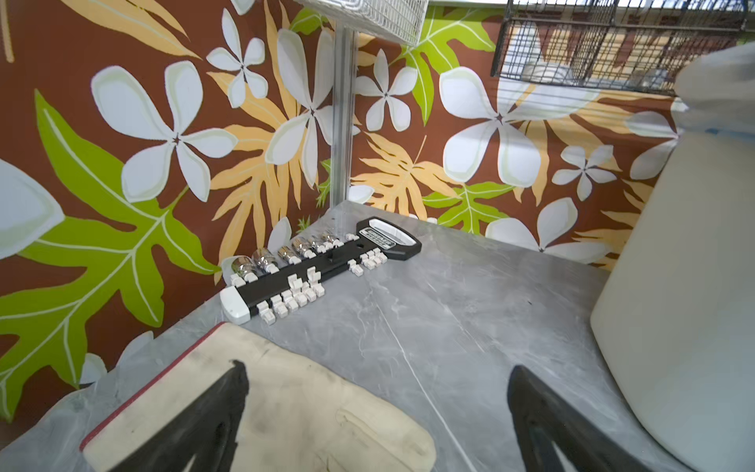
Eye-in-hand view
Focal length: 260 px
Prompt: Which is closer to the hand's fingertips, the beige glove at 285,409 or the black socket rail at 311,269?
Response: The beige glove.

